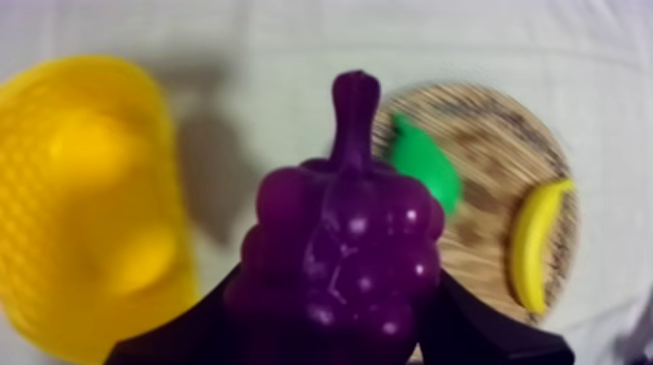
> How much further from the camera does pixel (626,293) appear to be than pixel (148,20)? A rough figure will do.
10 centimetres
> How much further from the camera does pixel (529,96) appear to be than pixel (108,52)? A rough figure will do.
6 centimetres
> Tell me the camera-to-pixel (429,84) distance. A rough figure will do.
36 centimetres
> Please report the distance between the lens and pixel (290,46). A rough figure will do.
34 centimetres
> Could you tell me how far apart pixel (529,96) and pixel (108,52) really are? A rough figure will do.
46 centimetres
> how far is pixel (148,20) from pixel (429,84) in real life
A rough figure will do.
29 centimetres
